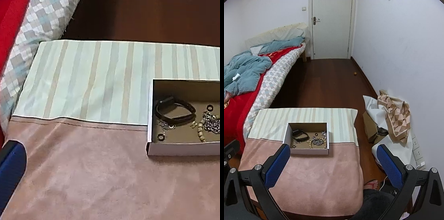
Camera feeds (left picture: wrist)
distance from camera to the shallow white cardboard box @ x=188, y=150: 39.5 centimetres.
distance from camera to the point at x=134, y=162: 43.3 centimetres.
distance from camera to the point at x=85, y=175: 42.8 centimetres.
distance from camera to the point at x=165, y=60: 53.2 centimetres.
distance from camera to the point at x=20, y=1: 61.7 centimetres.
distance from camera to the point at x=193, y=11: 123.9 centimetres.
